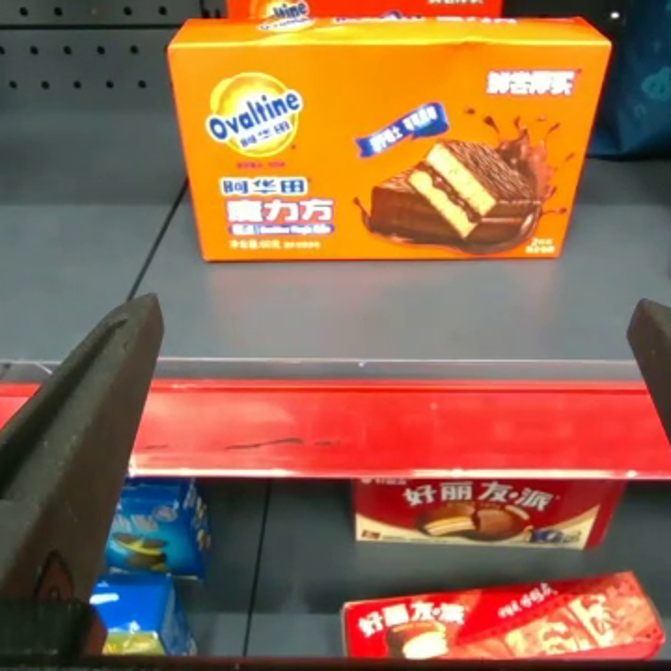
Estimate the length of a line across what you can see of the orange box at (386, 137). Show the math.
Physical size ≈ 18.0 cm
Edge pixels: (184, 140), (588, 136)
Size in pixels = √((588 − 184)² + (140 − 136)²) = 404 px
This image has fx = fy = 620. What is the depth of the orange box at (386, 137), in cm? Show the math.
Distance = focal length × physical size / size in pixels = 620 × 18.0 / 404 = 27.6 cm
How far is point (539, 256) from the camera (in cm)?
31.1
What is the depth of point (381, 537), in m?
0.615
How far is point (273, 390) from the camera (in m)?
0.241
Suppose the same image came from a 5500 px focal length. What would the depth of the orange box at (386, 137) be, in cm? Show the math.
Distance = focal length × physical size / size in pixels = 5500 × 18.0 / 404 = 245.0 cm
